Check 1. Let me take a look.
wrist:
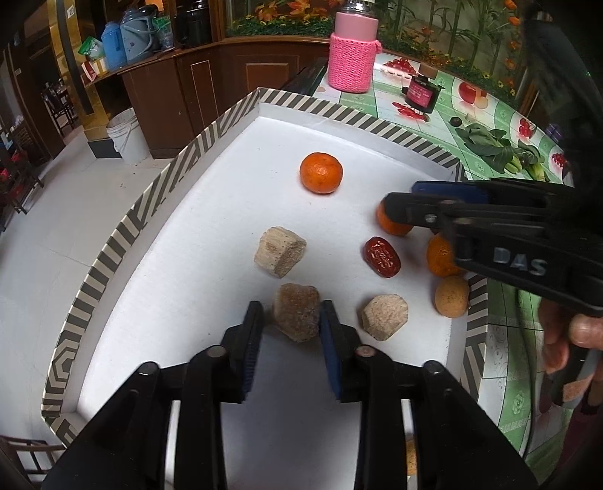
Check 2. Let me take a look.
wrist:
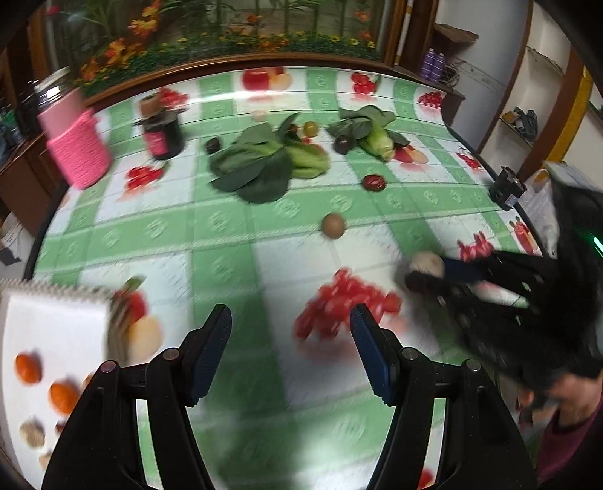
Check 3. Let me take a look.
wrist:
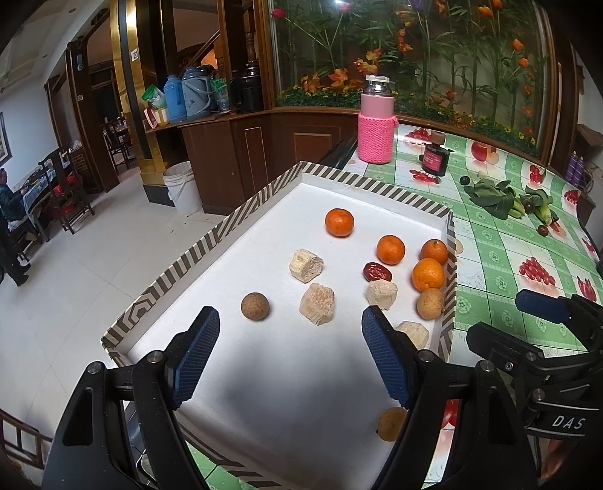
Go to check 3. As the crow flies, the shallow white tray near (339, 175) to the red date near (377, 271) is 6.2 in.
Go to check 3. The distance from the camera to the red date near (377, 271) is 8.0 in.
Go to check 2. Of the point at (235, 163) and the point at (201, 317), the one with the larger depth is the point at (235, 163).
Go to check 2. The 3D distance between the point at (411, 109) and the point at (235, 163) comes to 16.9 in.
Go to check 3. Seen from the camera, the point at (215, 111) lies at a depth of 50.2 in.
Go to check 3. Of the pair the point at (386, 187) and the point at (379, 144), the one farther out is the point at (379, 144).
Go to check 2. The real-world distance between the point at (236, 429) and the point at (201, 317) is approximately 3.5 in.
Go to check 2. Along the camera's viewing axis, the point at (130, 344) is 5.6 in out.
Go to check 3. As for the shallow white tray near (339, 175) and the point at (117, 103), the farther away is the point at (117, 103).
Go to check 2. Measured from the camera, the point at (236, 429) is 4.7 in away.
